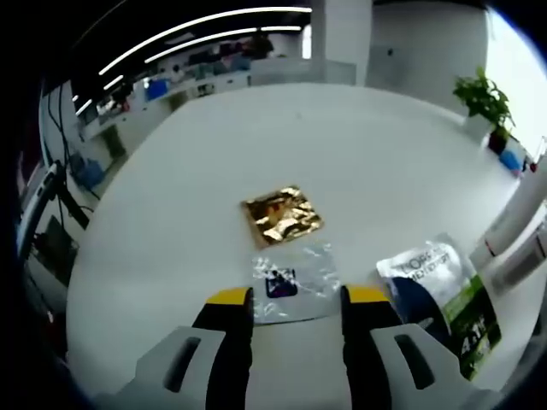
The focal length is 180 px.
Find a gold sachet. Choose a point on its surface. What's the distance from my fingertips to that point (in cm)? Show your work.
Where the fingertips would meet: at (287, 280), depth ~ 12.4 cm
Gold sachet: at (282, 215), depth ~ 17.1 cm
Ahead = object depth - fingertip depth = 17.1 - 12.4 = 4.7 cm
Right of the fingertips ~ -0.5 cm
Down from the fingertips ~ -4.5 cm
Distance = sqrt(ahead**2 + right**2 + down**2) = sqrt(4.7**2 + (-0.5)**2 + (-4.5)**2) = 6.5 cm
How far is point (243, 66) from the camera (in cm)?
269.6
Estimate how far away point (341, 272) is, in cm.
13.1
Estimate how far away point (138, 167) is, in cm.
26.3
